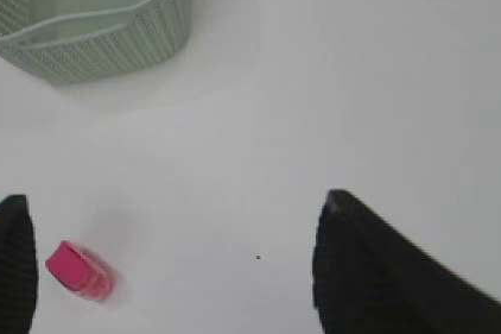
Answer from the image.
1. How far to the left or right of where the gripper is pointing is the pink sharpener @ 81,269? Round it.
Close to 0.05 m left.
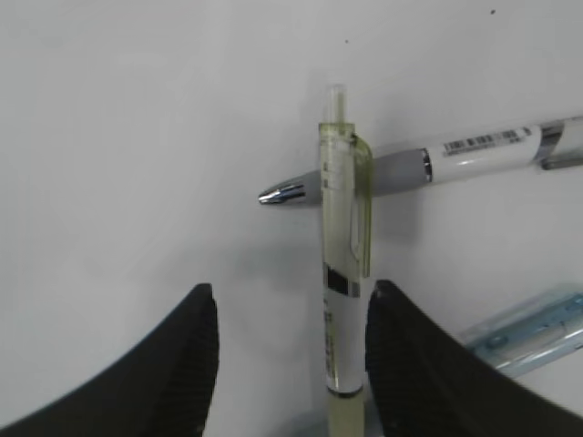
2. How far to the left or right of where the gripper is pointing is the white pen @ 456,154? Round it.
Close to 0.05 m right.
